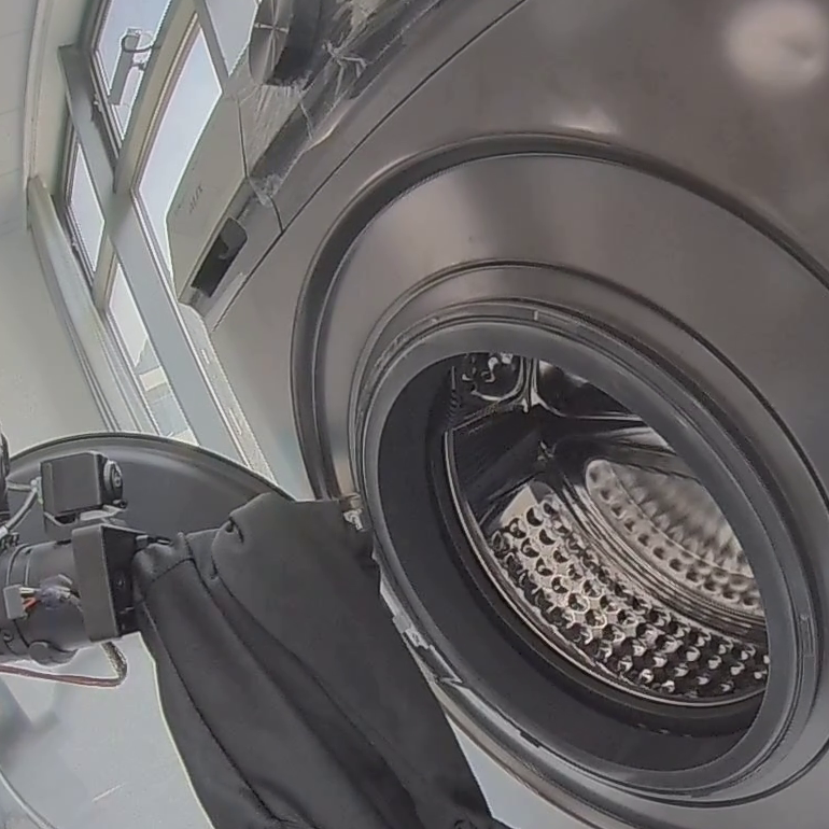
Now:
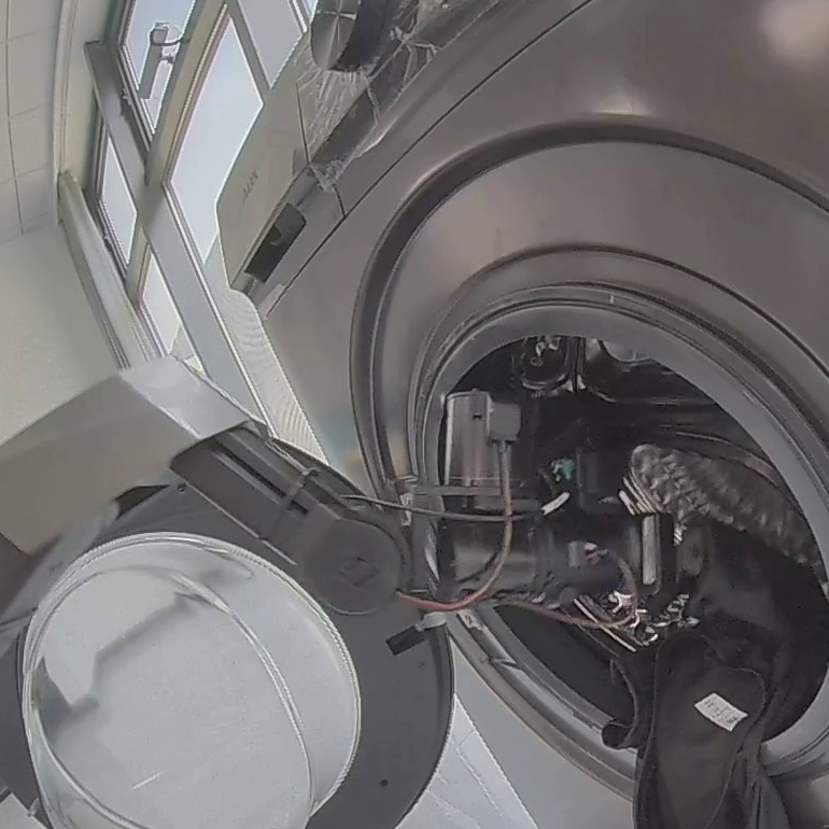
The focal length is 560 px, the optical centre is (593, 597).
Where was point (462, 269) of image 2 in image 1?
[395, 285]
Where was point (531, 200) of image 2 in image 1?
[459, 215]
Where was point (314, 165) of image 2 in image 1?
[252, 180]
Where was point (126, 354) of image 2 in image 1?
[92, 367]
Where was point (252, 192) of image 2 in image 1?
[197, 205]
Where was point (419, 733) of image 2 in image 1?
hidden
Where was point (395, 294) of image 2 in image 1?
[333, 310]
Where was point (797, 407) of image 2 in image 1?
[724, 425]
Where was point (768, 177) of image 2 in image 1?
[689, 188]
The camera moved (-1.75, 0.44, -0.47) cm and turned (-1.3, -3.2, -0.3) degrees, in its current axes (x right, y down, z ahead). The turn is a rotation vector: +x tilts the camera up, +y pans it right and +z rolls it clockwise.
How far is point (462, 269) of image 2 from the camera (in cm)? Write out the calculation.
Same point in image 1: (395, 285)
Lens distortion: too large to triangulate
Estimated depth ≈ 25.7 cm
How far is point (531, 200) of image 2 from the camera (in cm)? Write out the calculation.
Same point in image 1: (459, 215)
Lens distortion: too large to triangulate
Estimated depth ≈ 20.8 cm
